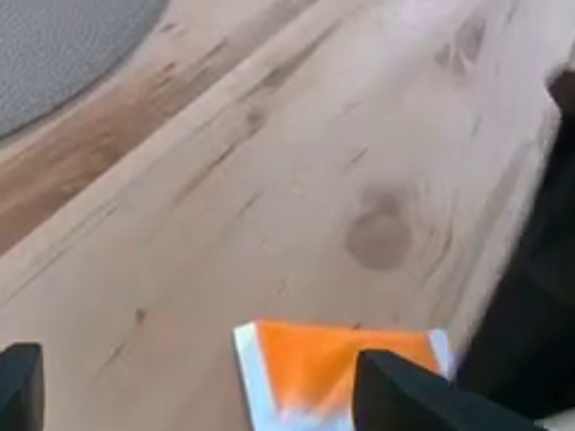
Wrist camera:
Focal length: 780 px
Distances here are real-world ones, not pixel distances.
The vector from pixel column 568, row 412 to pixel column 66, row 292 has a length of 108 mm.
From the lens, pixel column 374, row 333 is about 211 mm away.
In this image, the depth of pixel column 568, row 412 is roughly 172 mm.
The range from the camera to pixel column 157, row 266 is 182 mm.
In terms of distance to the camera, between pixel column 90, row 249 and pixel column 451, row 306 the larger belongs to pixel column 451, row 306.
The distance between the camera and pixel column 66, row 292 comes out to 164 mm.
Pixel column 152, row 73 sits 215 mm from the camera.
